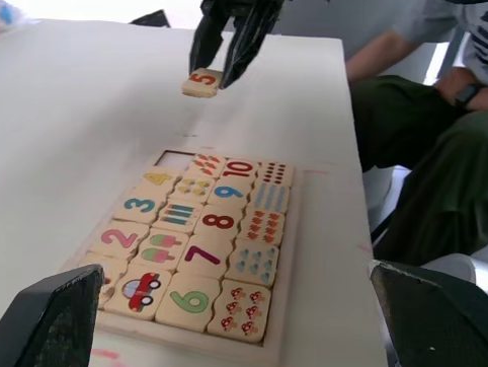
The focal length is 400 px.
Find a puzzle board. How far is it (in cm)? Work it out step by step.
Position in the image: (194, 244)
Opposite edges: (90, 236), (290, 267)
Span in pixels = √((290 − 90)² + (267 − 236)²) = 202 px
Real span ≈ 12.7 cm
Distance from the camera = focal length × real span ÷ span in pixels = 400 × 12.7 ÷ 202 = 25.1 cm
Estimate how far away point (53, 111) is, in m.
0.424
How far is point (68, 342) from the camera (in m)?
0.077
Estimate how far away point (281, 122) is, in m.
0.416
